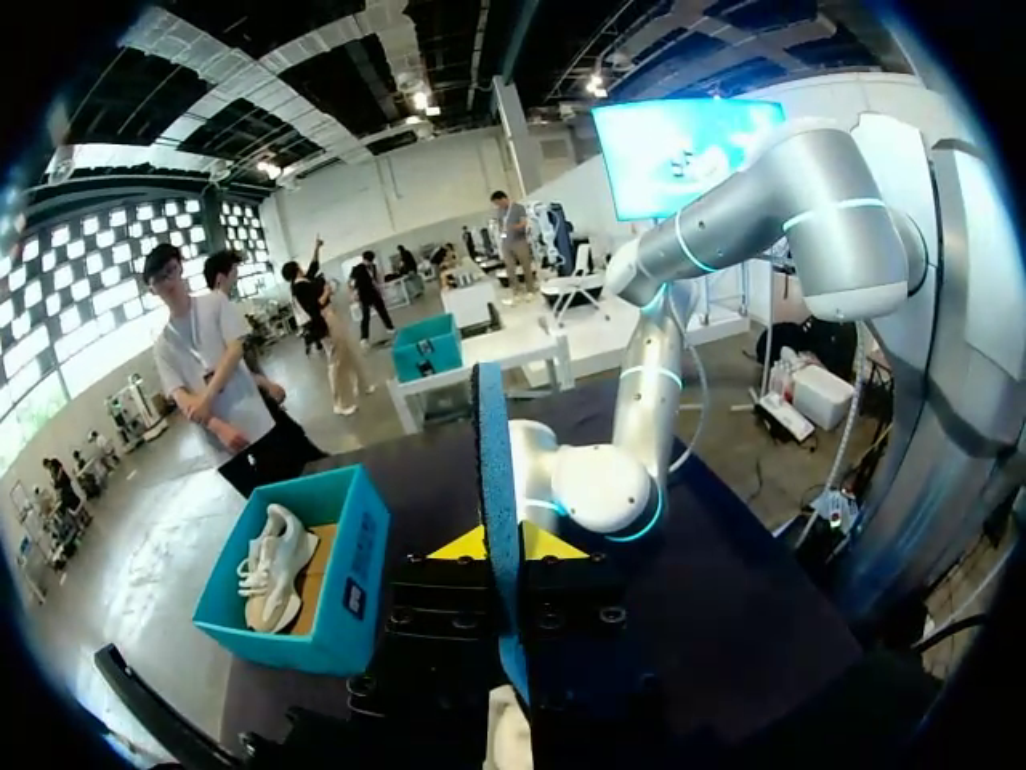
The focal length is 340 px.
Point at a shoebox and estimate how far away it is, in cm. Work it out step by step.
Location: (428, 345)
Edge pixels: (393, 356), (460, 338)
Size in pixels = √((460 - 393)² + (356 - 338)²) = 69 px
Physical size ≈ 29.1 cm
Depth = focal length · physical size / size in pixels = 340 · 29.1 / 69 = 143.4 cm
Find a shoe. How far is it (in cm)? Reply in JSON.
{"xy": [282, 549], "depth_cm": 47.1}
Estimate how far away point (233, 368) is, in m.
1.032
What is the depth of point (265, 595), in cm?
38.6
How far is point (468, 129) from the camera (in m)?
6.068
